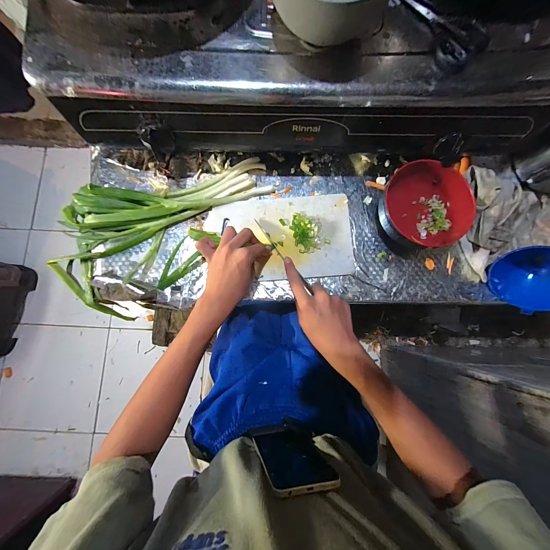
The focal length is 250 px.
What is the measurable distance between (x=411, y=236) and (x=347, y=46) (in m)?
0.296

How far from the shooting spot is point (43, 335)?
3.448ft

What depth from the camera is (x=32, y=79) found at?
0.305 meters

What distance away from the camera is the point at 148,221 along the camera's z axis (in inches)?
16.73

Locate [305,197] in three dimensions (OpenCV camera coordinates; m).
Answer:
(0.055, -0.141, 0.449)

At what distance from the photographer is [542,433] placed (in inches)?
14.30

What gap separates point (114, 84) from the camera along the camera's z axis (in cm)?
30.3

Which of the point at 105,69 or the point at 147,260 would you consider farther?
the point at 147,260

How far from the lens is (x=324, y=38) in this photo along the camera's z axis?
302mm

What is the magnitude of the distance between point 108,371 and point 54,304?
37.8 cm

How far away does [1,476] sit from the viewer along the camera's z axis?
0.986m

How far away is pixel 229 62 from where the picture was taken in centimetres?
30.5

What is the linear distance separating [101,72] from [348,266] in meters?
0.430

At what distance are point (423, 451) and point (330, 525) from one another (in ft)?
0.521

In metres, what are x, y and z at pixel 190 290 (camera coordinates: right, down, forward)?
(-0.149, 0.028, 0.432)

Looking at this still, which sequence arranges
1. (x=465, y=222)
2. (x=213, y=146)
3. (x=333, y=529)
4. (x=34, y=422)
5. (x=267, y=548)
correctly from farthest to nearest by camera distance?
(x=34, y=422), (x=213, y=146), (x=465, y=222), (x=333, y=529), (x=267, y=548)

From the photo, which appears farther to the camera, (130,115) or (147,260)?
(147,260)

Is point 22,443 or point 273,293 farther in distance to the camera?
point 22,443

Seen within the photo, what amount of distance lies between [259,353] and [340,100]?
1.353 feet

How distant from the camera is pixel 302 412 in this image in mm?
432

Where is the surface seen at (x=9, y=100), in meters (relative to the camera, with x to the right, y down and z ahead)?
(-1.168, -0.769, 1.088)

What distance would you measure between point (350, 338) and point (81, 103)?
48.6cm

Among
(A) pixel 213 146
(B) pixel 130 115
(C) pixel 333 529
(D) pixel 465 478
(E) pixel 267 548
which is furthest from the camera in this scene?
(A) pixel 213 146
